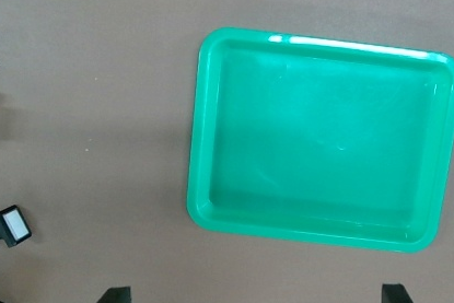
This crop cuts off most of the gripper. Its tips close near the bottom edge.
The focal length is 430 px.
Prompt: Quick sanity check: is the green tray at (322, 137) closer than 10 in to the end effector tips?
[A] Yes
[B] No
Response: B

